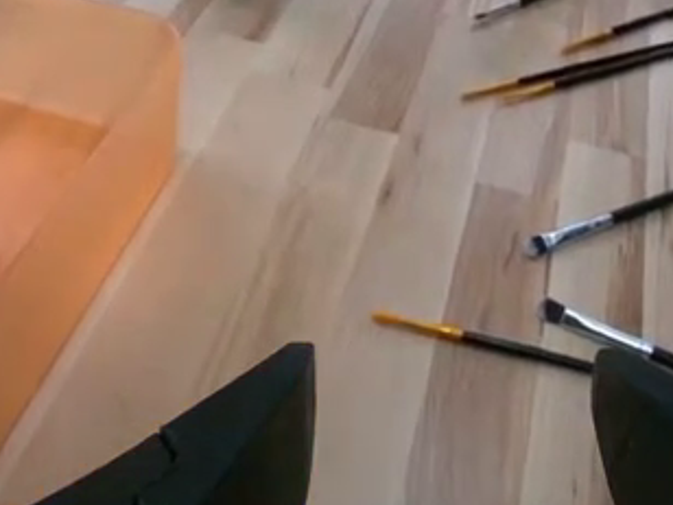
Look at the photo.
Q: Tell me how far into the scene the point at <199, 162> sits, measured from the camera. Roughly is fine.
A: 0.35 m or so.
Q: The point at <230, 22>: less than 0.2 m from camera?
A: Nope
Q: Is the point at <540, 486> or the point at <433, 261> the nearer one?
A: That would be the point at <540, 486>.
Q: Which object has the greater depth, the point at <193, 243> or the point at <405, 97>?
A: Probably the point at <405, 97>.
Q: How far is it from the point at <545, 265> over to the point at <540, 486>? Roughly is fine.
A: The distance is about 0.11 m.
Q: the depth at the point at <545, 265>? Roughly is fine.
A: Close to 0.32 m.
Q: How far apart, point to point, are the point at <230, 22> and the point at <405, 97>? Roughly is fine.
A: My estimate is 0.11 m.
